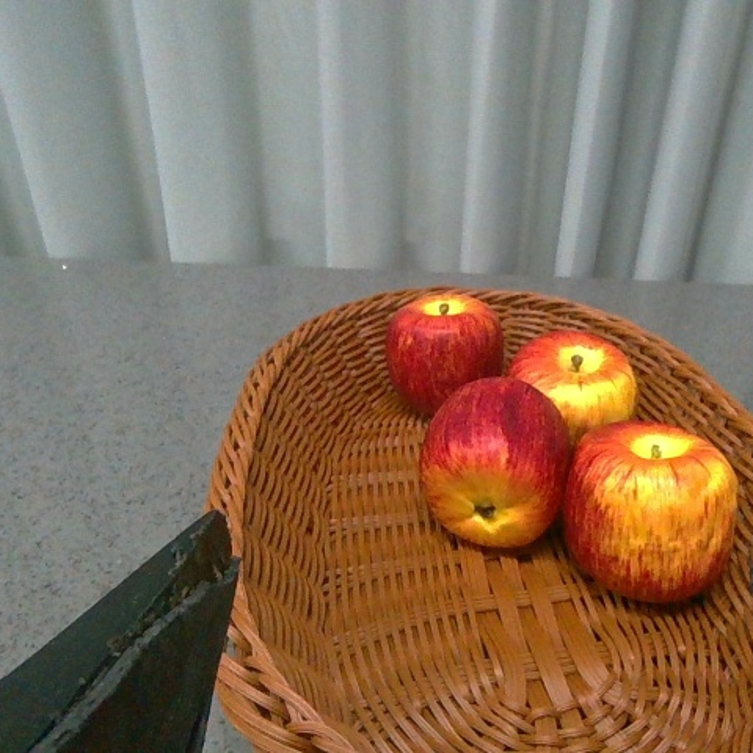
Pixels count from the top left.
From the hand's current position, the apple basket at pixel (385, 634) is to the left.
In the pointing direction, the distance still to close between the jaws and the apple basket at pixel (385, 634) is 8.6 cm.
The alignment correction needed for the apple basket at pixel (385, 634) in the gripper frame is 2.4 cm to the left and 13.8 cm down.
